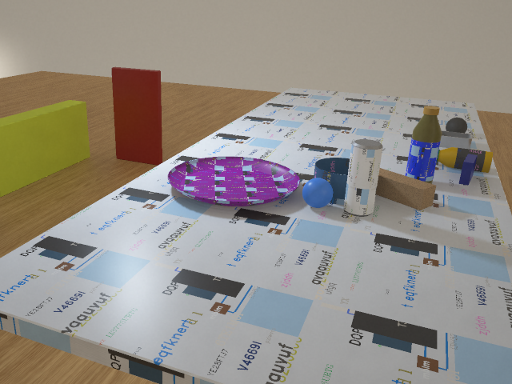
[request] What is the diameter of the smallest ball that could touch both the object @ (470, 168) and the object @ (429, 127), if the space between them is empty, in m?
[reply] 0.06 m
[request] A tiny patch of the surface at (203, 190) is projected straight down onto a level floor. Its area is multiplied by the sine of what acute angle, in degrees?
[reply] 90°
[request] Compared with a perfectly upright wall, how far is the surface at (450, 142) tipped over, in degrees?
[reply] 0°
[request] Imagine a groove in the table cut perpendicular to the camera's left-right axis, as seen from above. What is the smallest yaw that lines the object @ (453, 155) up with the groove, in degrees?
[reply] 71°
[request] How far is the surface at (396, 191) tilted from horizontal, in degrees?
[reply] 90°
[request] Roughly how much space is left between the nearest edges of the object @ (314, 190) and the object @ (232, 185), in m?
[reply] 0.02 m
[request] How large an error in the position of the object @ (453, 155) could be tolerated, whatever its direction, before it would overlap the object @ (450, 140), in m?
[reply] 0.15 m
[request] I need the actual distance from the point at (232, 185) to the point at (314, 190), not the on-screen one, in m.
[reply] 0.19 m
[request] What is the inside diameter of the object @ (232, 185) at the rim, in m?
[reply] 0.27 m
